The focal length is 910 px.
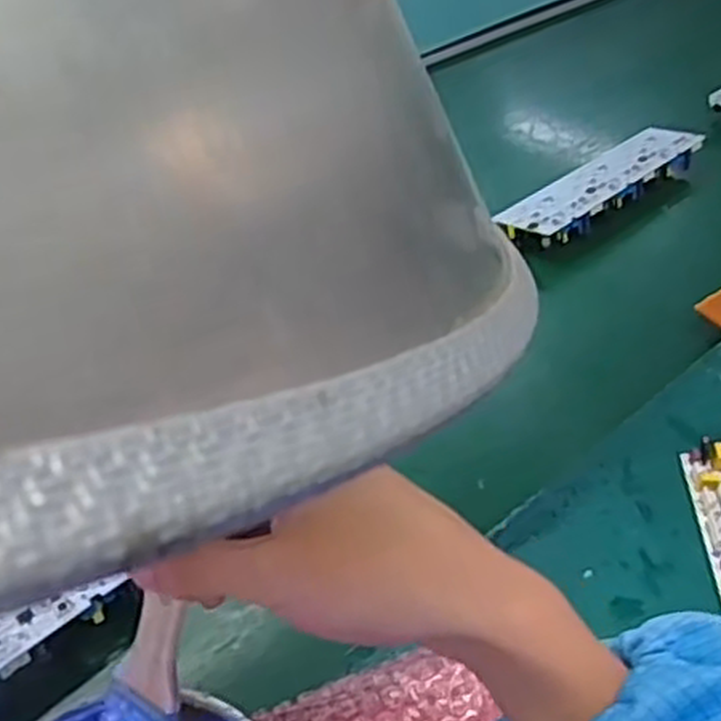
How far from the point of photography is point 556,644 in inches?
10.73

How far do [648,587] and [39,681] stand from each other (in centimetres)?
31.9

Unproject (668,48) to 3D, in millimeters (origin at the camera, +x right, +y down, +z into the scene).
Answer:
(364, -367, 1068)

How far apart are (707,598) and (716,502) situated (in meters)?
0.065

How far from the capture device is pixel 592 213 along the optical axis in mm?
756

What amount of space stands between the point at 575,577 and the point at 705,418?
15.2 centimetres

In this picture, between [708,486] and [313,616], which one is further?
[708,486]

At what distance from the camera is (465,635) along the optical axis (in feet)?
0.895

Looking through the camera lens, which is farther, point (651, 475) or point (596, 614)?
point (651, 475)

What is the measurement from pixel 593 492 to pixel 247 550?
30.6cm

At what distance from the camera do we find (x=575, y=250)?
2.470ft

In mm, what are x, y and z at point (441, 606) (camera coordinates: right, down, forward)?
(25, 75, 275)

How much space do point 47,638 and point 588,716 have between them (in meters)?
0.292

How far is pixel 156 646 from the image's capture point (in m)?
0.327

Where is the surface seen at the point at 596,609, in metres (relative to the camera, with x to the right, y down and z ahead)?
(0.128, 0.135, 0.481)

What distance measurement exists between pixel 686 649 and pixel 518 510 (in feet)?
0.738

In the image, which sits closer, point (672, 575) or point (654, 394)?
point (672, 575)

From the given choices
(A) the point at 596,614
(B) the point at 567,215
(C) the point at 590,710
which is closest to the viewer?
(C) the point at 590,710

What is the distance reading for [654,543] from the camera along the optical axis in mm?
505

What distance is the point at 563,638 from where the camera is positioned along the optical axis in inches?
10.79

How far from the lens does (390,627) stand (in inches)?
10.82

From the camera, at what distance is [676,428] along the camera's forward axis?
1.853ft

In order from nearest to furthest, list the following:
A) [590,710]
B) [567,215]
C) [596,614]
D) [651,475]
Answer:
[590,710] < [596,614] < [651,475] < [567,215]
